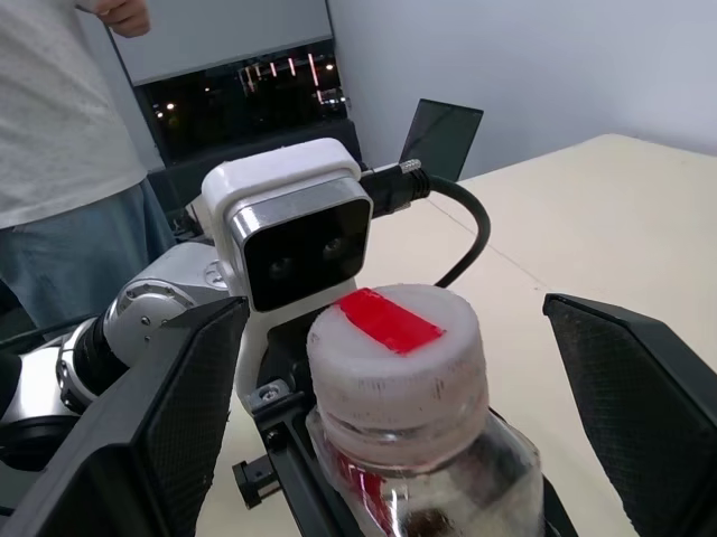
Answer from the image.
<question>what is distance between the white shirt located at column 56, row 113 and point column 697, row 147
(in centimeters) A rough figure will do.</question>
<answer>around 99 cm</answer>
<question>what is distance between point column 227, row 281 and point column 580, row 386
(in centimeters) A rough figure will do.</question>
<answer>around 10 cm</answer>
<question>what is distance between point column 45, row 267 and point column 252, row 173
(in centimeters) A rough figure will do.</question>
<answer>around 78 cm</answer>
